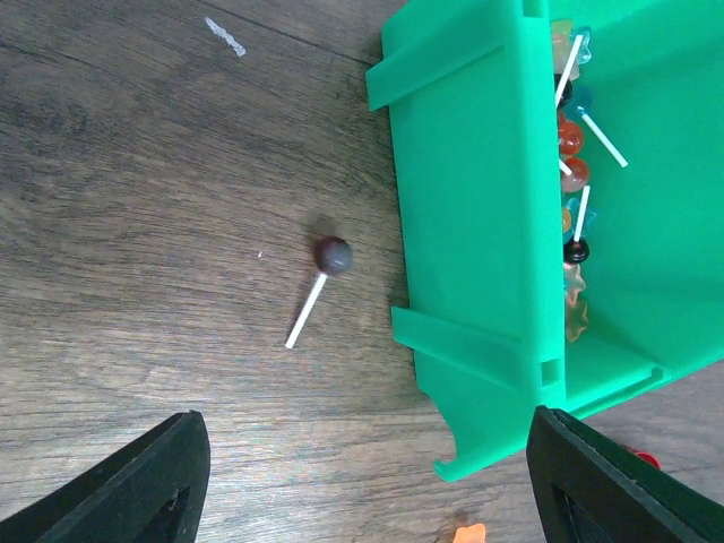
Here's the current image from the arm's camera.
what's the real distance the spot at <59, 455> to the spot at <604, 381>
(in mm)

198 mm.

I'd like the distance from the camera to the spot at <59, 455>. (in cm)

13.2 cm.

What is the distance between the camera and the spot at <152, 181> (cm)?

13.8 cm.

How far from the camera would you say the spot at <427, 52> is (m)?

0.132 m.

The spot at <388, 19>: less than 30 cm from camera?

Yes.

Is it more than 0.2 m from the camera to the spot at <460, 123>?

No.

